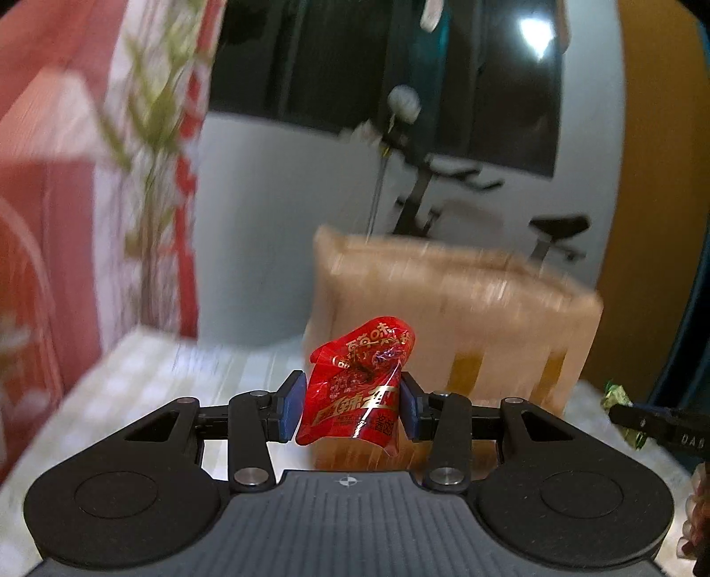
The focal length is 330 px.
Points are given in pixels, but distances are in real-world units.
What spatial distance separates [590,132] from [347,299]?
1.485 meters

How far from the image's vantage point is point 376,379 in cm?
13.9

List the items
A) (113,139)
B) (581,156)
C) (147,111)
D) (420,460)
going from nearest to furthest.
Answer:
(420,460) < (113,139) < (147,111) < (581,156)

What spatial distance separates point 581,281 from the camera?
1157mm

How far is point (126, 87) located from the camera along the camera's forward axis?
0.361 metres

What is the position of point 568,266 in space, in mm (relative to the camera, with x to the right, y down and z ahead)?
(937, -142, 1189)

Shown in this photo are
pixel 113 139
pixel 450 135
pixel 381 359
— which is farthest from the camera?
pixel 450 135

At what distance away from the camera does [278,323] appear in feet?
4.955

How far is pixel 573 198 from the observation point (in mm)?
1136

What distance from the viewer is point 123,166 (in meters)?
0.430

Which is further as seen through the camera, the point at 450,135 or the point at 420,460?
the point at 450,135

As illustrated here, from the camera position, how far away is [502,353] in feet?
0.894

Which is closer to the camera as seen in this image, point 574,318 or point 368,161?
point 574,318

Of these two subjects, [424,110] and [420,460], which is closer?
[420,460]

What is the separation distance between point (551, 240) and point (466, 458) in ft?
4.021

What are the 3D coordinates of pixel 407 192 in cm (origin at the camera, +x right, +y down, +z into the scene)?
(31.4, -57.6, 170.1)

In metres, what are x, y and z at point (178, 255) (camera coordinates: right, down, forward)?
(-0.394, -0.104, 0.696)

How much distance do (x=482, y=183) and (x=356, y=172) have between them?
627mm

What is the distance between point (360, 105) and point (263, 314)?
1.244 m

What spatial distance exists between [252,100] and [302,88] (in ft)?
0.921

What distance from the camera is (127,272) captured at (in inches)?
20.10

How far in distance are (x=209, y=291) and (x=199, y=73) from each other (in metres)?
0.787

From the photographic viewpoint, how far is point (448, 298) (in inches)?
9.69
